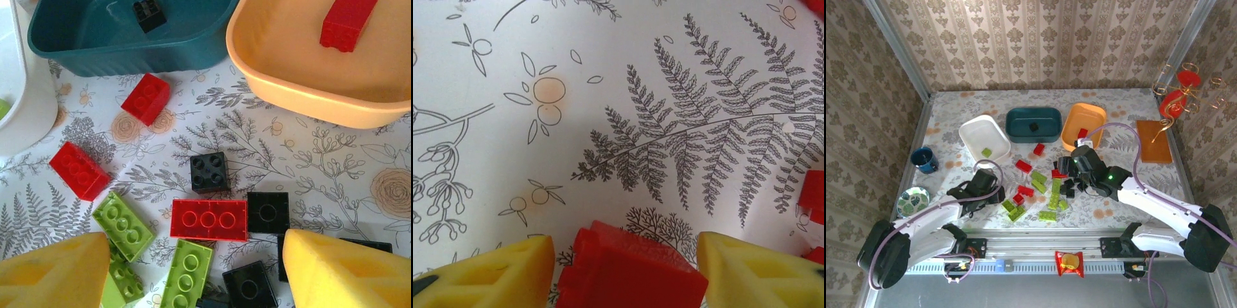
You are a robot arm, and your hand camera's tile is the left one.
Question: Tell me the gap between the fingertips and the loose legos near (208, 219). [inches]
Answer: ~5.2 in.

